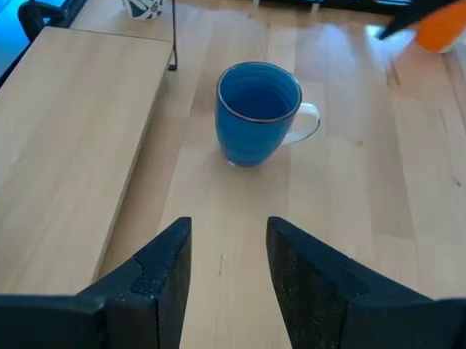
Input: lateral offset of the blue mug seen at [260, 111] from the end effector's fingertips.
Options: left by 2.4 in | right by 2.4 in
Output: right by 2.4 in
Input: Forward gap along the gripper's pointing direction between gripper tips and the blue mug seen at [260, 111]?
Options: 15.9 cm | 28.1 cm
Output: 28.1 cm
